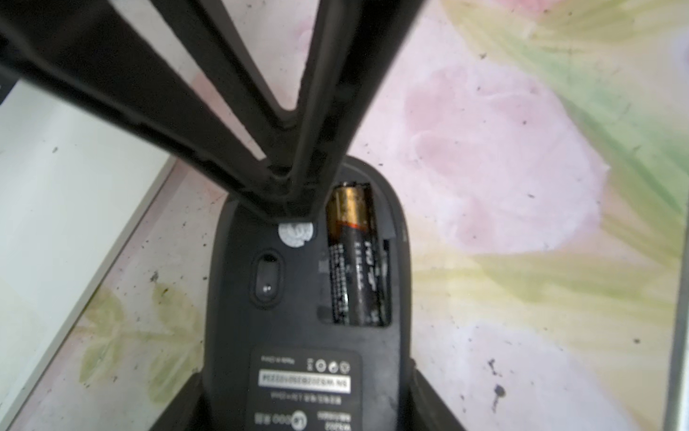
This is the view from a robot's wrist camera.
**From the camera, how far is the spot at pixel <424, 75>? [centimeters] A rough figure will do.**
14

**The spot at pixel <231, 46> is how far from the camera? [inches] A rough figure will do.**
3

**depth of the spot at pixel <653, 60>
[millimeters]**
135

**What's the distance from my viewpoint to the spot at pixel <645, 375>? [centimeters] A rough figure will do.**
11

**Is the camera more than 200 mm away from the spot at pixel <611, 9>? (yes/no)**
No.

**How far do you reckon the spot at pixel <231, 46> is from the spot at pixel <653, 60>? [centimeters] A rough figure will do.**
16

